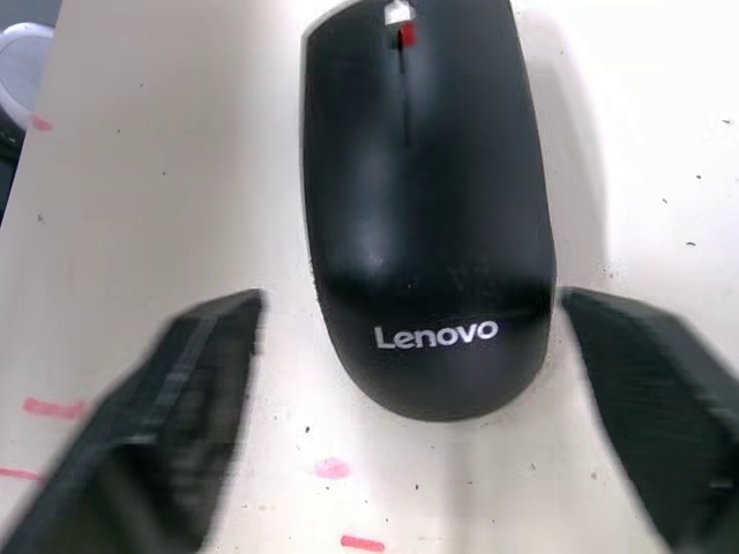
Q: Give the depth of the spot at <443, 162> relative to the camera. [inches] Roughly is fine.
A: 4 inches
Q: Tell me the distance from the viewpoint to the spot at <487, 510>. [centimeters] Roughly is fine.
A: 11 centimeters
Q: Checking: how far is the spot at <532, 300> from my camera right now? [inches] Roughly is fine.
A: 4 inches
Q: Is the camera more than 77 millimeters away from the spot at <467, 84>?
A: Yes
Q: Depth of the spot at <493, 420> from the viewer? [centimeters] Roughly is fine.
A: 11 centimeters
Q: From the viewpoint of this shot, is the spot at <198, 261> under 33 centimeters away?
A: Yes
